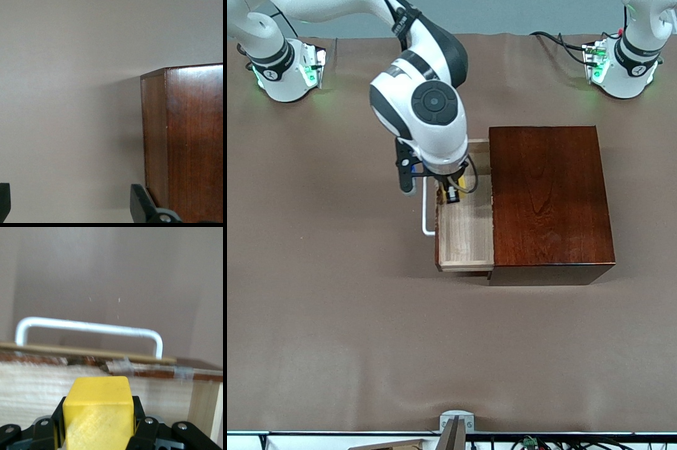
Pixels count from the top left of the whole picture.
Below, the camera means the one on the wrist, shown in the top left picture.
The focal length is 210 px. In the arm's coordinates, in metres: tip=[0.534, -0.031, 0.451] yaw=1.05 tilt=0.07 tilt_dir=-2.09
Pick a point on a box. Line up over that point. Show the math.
Box: pixel (203, 147)
Where the gripper would land: (90, 124)
Gap right in the picture ~ 0.228 m
Gap up in the picture ~ -0.019 m
Picture right, in the arm's axes = (cos(yaw), sin(yaw)) = (cos(1.05), sin(1.05)) = (0.498, 0.867)
Picture up, in the arm's axes = (-sin(yaw), cos(yaw)) = (-0.867, 0.498)
Move = gap right * picture right + gap up * picture up = 0.228 * (0.498, 0.867) + (-0.019) * (-0.867, 0.498) = (0.130, 0.188) m
New position = tip + move = (0.534, -0.031) + (0.130, 0.188) = (0.664, 0.157) m
Length of the move = sqrt(0.130**2 + 0.188**2) = 0.229 m
Lined up before moving (within 0.02 m)? 0.229 >= 0.02, so no
